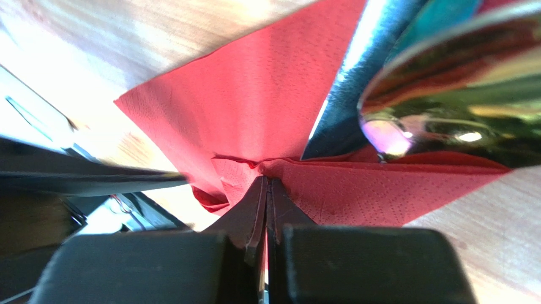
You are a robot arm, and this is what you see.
How far does the camera sit from the point at 304,74 in meters? Reply in plain English.
Answer: The point at 304,74 sits 0.092 m from the camera.
How far does the camera sit from the point at 118,252 in meters? Reply in plain English.
Answer: The point at 118,252 sits 0.032 m from the camera.
How far does the camera sit from the point at 25,70 in meters? Reply in plain English.
Answer: The point at 25,70 sits 0.323 m from the camera.
How far does the camera sit from the point at 17,43 in meters? Reply in plain English.
Answer: The point at 17,43 sits 0.263 m from the camera.
How far does the camera sit from the point at 248,179 in meters? Reply in plain English.
Answer: The point at 248,179 sits 0.156 m from the camera.
